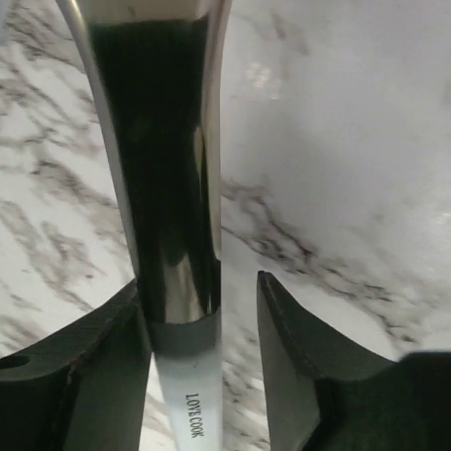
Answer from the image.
<question>lateral delta fingertips to the shiny metal utensil at (165,181)</question>
<answer>0.2 inches left</answer>
<question>Tell me how far into the scene the shiny metal utensil at (165,181) sits, measured from the camera.</question>
<answer>3.5 inches</answer>
